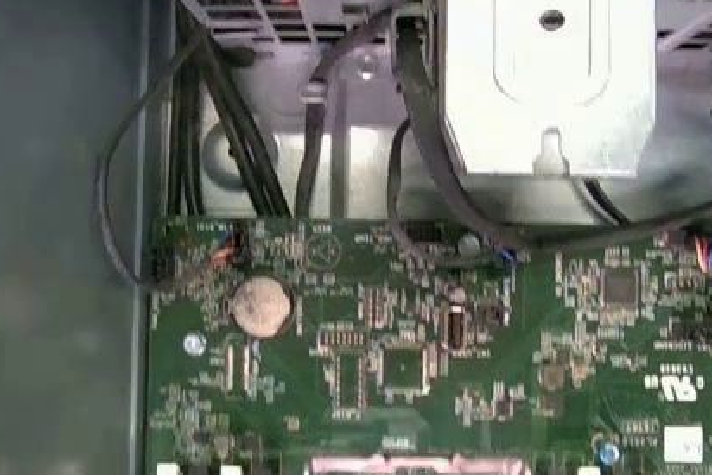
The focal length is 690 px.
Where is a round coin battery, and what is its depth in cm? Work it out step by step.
Location: (261, 303)
Edges: (241, 286), (282, 327)
Size in pixels = sqrt((282 - 241)^2 + (327 - 286)^2) = 58 px
True size: about 2.0 cm
Distance = focal length * true size / size in pixels = 690 * 2.0 / 58 = 23.8 cm
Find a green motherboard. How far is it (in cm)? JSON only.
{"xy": [590, 325], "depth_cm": 23.5}
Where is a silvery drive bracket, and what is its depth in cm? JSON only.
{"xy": [552, 14], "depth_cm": 15.6}
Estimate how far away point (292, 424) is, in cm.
23.5
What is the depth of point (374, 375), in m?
0.235
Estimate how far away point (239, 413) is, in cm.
23.6
